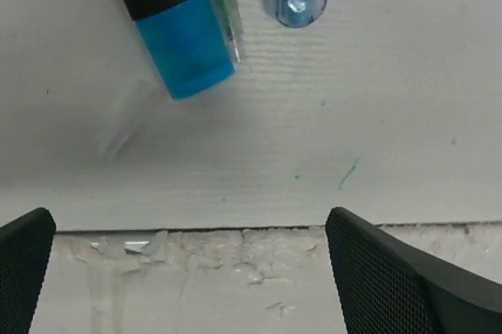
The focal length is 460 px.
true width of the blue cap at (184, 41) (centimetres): 3
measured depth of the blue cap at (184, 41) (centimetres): 16
